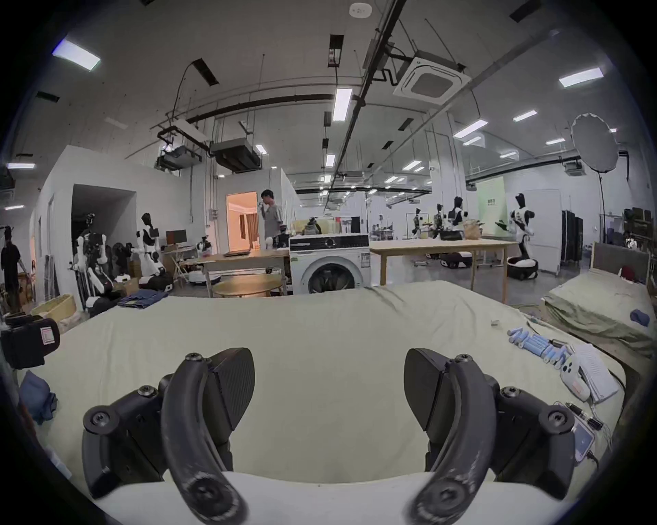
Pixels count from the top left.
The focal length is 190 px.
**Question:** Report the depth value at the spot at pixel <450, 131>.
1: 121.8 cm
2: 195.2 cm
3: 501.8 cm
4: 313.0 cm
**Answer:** 3

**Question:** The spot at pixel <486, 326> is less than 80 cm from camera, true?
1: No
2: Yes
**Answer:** 2

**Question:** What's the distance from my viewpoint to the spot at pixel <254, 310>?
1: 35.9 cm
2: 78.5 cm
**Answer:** 2

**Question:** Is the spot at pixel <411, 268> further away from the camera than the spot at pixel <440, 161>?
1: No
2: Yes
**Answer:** 1

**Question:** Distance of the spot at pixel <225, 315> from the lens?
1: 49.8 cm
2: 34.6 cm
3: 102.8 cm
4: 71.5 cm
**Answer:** 4

